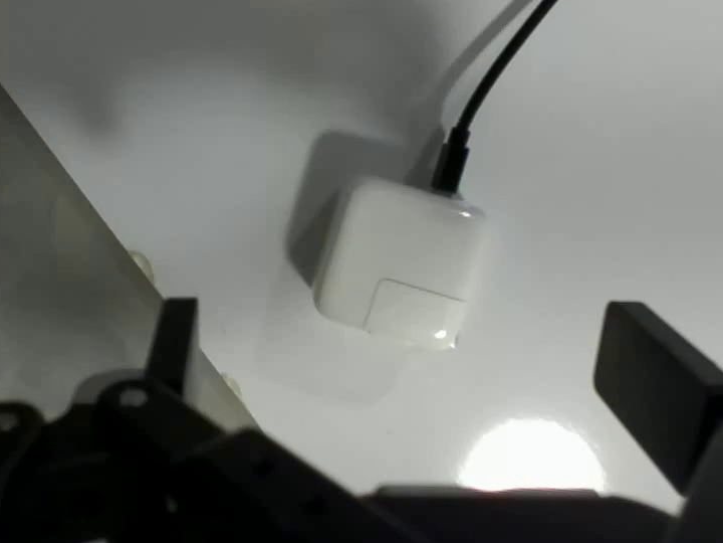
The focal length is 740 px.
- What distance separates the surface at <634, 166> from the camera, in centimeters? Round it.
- around 25cm
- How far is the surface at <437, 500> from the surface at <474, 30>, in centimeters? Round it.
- around 18cm
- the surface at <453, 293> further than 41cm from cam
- no
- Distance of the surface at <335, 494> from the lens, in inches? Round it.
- around 3in
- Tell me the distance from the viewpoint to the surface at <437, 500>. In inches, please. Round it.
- around 4in
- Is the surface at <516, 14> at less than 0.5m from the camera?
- yes
